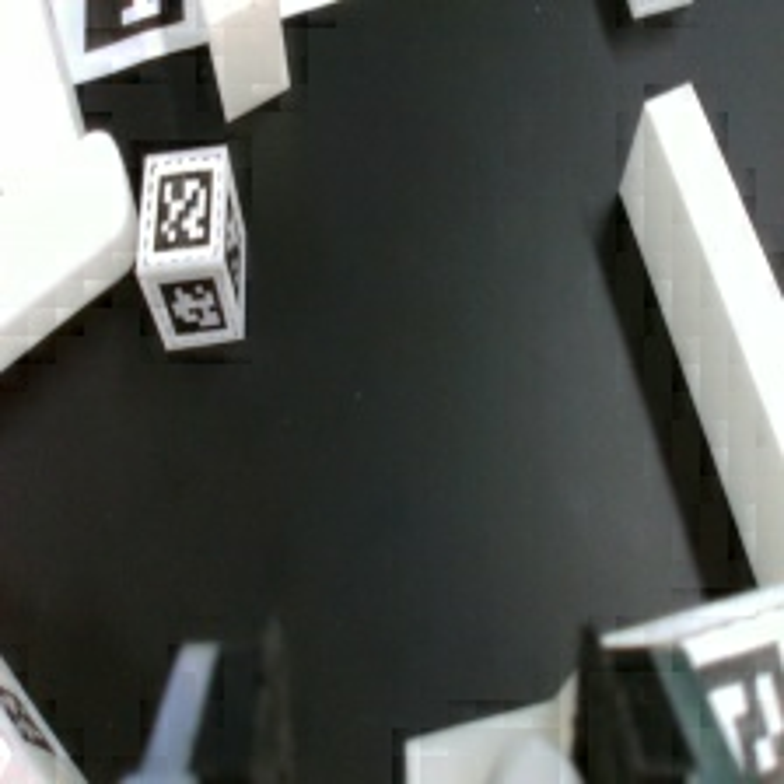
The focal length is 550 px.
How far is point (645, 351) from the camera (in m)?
0.217
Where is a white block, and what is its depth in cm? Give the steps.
Pixel: (190, 232)
Edge pixels: (141, 248), (243, 248)
Size in the image = 243 − 141 = 102 px
Real size ≈ 3.6 cm
Distance = focal length × real size / size in the image = 550 × 3.6 / 102 = 19.4 cm
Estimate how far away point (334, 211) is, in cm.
23.8
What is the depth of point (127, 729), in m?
0.181
